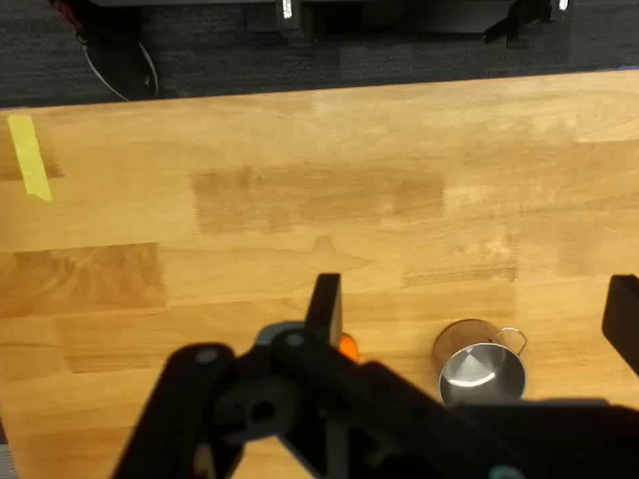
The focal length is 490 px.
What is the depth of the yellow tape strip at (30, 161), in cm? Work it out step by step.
Physical span: about 8.5 cm
Endpoints: (18, 115), (39, 197)
Apparent span = sqrt((39 - 18)^2 + (197 - 115)^2) = 85 px
Distance from the camera = focal length * physical span / apparent span = 490 * 8.5 / 85 = 49.0 cm
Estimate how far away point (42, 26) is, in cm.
124.5
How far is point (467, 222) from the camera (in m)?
0.541
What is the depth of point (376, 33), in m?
1.253
